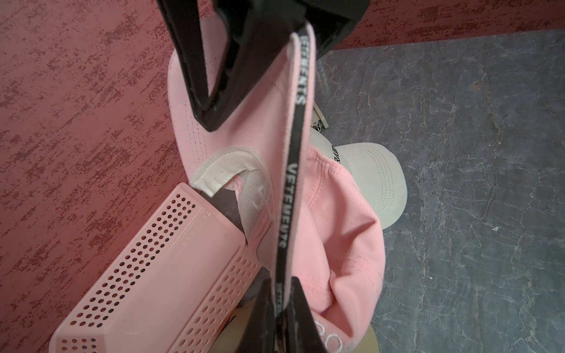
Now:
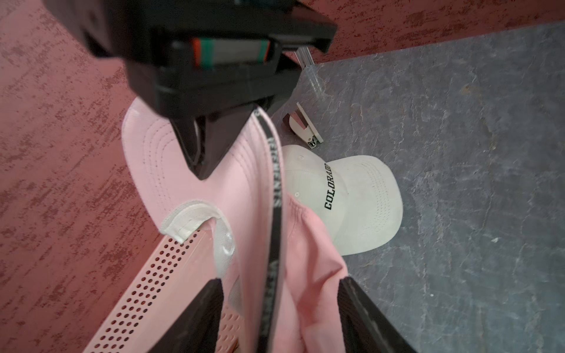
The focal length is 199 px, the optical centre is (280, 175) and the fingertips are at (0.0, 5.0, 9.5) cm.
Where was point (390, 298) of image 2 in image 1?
[389, 280]
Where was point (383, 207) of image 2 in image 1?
[387, 192]
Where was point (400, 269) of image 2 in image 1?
[400, 253]
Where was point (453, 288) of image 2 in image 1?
[452, 272]
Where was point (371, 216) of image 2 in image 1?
[375, 200]
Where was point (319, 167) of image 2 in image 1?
[328, 146]
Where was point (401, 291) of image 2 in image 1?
[401, 273]
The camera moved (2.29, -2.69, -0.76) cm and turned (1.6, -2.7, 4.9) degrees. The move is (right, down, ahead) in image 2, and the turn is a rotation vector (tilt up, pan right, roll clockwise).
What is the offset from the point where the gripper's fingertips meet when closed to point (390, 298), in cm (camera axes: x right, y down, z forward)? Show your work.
In image 1: (389, 280)
Lens distortion: small, but non-square pixels can throw off triangulation
Depth by eye ~ 25.4 cm
Right of the camera ~ 14.2 cm
Down from the camera ~ 14.8 cm
Offset = (right, down, depth) - fingertips = (14.2, 14.8, 25.4) - (0.0, 5.0, 9.5) = (14.2, 9.8, 15.9) cm
Would closing now pinch that exact spot? no
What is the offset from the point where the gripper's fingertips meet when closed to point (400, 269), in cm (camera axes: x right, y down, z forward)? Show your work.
In image 1: (400, 253)
Lens distortion: small
Without the rotation = (400, 253) rotated by (-1.6, 2.7, -4.9) degrees = (421, 251)
Parallax in x = 421 - 400 = 21 px
Pixels from centre = 421 - 280 = 141 px
Depth = (focal length * move right - pixels from centre * move ahead) / parallax = (199 * 2.29 - 141 * (-0.76)) / 21 = (455.71 - (-107.16)) / 21 = 562.87 / 21 = 26.8 cm
Right of the camera ~ 16.2 cm
Down from the camera ~ 12.0 cm
Offset = (right, down, depth) - fingertips = (16.2, 12.0, 26.8) - (0.0, 5.0, 9.5) = (16.2, 7.0, 17.3) cm
Would closing now pinch that exact spot? no
